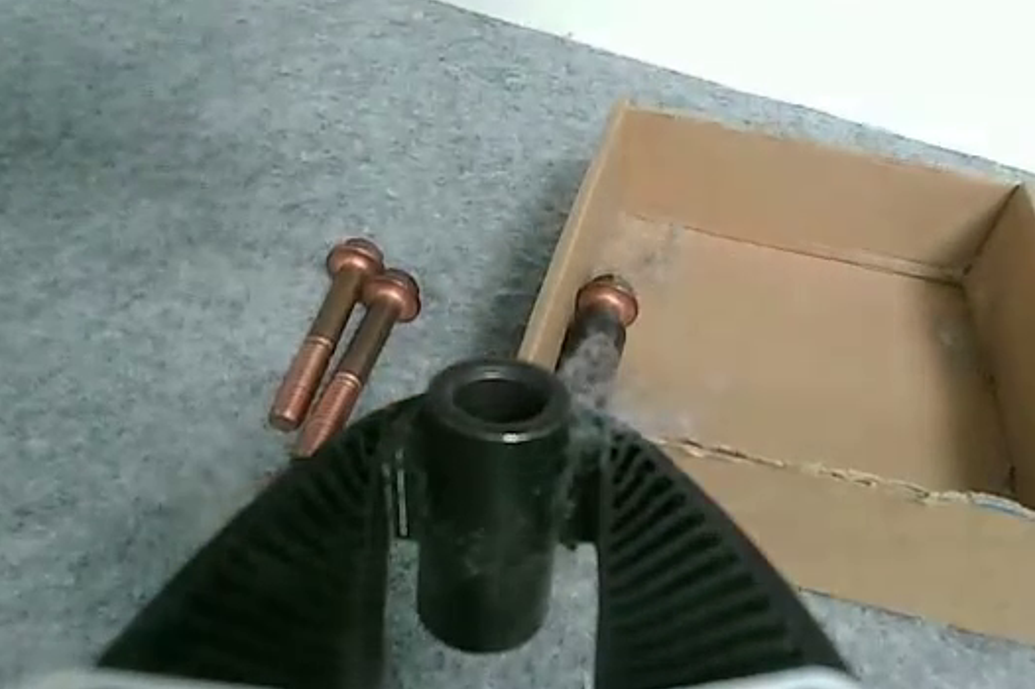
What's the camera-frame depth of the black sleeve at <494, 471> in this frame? The camera sees the black sleeve at <494, 471> at a depth of 0.106 m.
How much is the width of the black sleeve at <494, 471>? The breadth of the black sleeve at <494, 471> is about 0.024 m.
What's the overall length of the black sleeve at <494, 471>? Measured along its longest side, the black sleeve at <494, 471> is about 0.040 m.
